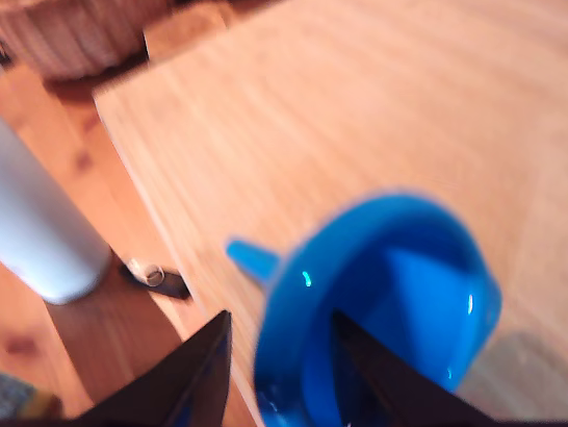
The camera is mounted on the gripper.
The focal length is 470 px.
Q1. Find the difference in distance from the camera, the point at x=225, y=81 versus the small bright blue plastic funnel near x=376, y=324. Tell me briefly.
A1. About 17.8 centimetres further away.

